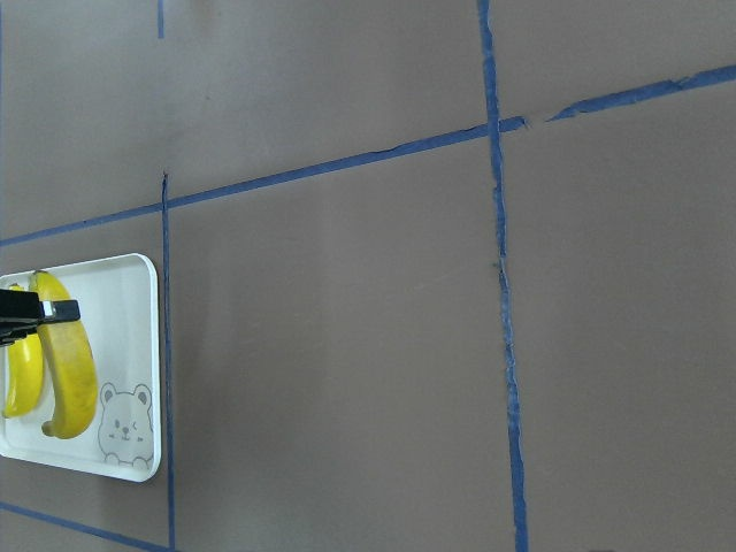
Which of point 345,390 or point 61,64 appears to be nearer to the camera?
point 345,390

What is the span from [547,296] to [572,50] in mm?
184

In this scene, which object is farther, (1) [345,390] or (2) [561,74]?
(1) [345,390]

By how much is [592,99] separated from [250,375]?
0.402 m

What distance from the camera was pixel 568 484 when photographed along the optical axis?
1.263 feet

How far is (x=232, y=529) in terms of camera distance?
553mm

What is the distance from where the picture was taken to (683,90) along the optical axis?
35.7 cm

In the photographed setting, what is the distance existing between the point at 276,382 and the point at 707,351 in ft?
1.208

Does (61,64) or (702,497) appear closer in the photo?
(702,497)

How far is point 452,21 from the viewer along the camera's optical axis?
0.447 metres

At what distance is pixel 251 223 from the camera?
1.826 feet

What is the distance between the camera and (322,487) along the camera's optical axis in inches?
19.55

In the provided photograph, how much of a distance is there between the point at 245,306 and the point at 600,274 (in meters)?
0.345

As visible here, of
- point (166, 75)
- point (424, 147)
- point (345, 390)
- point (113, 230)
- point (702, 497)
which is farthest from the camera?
point (113, 230)

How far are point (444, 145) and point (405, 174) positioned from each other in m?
0.042

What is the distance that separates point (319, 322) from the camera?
0.506 meters

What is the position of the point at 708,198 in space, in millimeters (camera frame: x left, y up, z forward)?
(-222, 50, 347)

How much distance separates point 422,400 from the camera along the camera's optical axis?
44.7 centimetres

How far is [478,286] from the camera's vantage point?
16.76 inches

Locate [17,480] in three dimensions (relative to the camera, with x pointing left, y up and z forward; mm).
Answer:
(515, -302, 775)

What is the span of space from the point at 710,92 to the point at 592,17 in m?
0.100

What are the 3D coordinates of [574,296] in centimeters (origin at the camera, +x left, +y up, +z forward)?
(-15.0, -1.6, 38.8)

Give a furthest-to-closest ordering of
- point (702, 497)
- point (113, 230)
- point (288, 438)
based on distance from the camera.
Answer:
1. point (113, 230)
2. point (288, 438)
3. point (702, 497)
